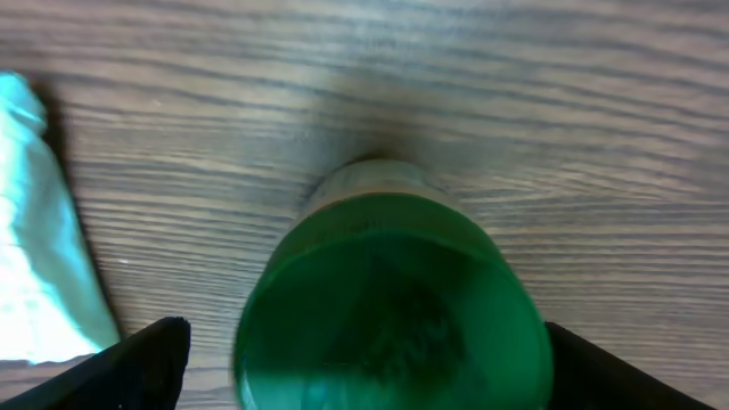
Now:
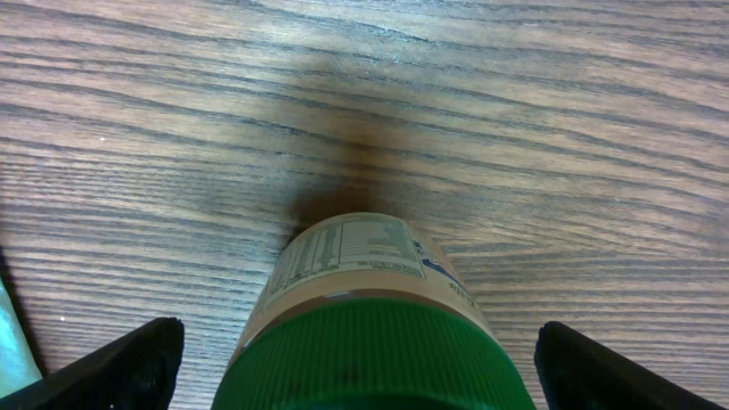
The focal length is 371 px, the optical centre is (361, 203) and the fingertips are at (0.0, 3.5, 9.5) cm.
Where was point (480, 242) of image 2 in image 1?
[484, 188]
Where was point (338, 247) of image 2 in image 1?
[356, 176]
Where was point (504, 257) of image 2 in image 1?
[506, 203]
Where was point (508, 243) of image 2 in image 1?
[510, 189]
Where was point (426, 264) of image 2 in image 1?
[430, 186]
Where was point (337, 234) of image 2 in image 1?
[355, 171]
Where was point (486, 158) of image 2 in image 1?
[487, 111]
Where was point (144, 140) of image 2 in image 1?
[192, 104]
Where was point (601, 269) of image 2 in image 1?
[598, 213]
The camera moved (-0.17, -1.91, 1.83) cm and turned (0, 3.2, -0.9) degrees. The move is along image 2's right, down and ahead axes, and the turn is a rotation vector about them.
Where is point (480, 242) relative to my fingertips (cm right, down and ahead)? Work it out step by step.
In image 1: (484, 188)
Lens distortion: small
With the camera's turn undone = (484, 188) rotated by (0, -3.2, 0.9) degrees = (462, 190)
Disparity in y = 190 - 242 = -52 px
Pixels from centre = 190 - 203 = -13 px
Depth = (focal length · move down - pixels from centre · move ahead) / disparity = (371 · (-1.91) - (-13) · 1.83) / (-52) = (-708.61 - (-23.79)) / (-52) = -684.82 / (-52) = 13.2 cm
Right of the camera = (x - centre x) · depth / focal length = (480 - 361) · 13.2 / 371 = 4.2 cm
Down from the camera = (y - centre y) · depth / focal length = (242 - 203) · 13.2 / 371 = 1.4 cm
From the fingertips = (right, down, depth) - fingertips = (4.2, 1.4, 13.2) - (0.0, 3.5, 9.5) = (4.2, -2.1, 3.7) cm
Between the fingers? no
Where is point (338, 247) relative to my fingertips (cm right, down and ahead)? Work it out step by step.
In image 1: (356, 176)
Lens distortion: small
With the camera's turn undone = (356, 176) rotated by (0, -3.2, 0.9) degrees = (336, 176)
Disparity in y = 176 - 247 = -71 px
Pixels from centre = 176 - 203 = -27 px
Depth = (focal length · move down - pixels from centre · move ahead) / disparity = (371 · (-1.91) - (-27) · 1.83) / (-71) = (-708.61 - (-49.41)) / (-71) = -659.2 / (-71) = 9.3 cm
Right of the camera = (x - centre x) · depth / focal length = (338 - 361) · 9.3 / 371 = -0.6 cm
Down from the camera = (y - centre y) · depth / focal length = (247 - 203) · 9.3 / 371 = 1.1 cm
From the fingertips = (right, down, depth) - fingertips = (-0.6, 1.1, 9.3) - (0.0, 3.5, 9.5) = (-0.6, -2.4, -0.2) cm
Between the fingers? no
